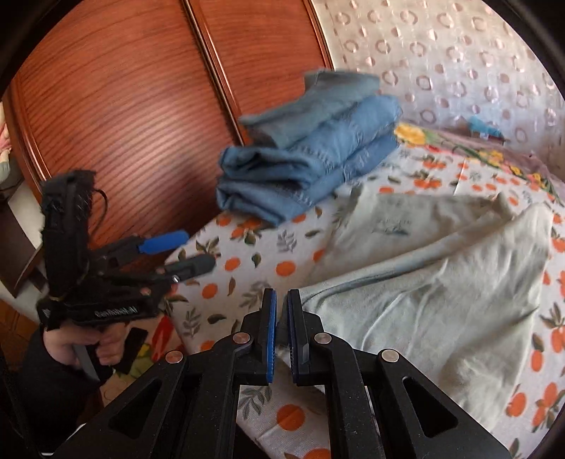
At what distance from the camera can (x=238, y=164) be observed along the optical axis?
0.654 ft

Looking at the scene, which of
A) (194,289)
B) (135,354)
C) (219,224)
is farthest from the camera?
(135,354)

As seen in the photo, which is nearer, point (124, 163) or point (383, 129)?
point (383, 129)

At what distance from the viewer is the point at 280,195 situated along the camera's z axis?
0.621ft

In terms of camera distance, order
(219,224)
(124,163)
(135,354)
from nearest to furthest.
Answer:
(219,224)
(135,354)
(124,163)

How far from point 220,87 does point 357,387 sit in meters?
0.89

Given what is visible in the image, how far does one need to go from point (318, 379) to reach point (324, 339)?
0.02 meters

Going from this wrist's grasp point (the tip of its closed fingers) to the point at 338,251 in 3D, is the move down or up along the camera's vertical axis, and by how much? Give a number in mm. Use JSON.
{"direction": "up", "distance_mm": 28}

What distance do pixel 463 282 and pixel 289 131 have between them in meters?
0.18

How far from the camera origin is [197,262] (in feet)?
0.58

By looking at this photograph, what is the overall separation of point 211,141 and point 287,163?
0.70 m

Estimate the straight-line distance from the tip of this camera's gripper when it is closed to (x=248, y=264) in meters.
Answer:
0.05

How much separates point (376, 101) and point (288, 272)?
209 mm

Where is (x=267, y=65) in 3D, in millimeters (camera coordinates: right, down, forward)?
(-58, -762, 720)

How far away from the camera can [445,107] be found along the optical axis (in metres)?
1.17

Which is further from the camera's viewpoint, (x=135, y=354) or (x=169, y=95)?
(x=169, y=95)

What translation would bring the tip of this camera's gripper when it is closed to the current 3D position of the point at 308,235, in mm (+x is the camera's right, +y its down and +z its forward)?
(22, -40, 48)

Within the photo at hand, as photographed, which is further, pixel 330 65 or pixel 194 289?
pixel 330 65

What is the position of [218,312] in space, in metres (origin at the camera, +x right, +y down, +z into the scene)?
(-0.044, 0.051, 0.143)

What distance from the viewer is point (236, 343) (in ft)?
0.25

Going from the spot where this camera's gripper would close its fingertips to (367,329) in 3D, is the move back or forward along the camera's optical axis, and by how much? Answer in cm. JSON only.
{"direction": "back", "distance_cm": 2.4}

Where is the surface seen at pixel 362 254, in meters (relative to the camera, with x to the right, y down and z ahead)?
(0.060, 0.011, 0.151)

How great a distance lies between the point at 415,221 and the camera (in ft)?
0.52

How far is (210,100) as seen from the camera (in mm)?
668

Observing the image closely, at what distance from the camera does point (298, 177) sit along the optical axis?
178 mm

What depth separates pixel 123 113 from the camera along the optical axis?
0.47m

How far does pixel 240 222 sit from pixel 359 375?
184 millimetres
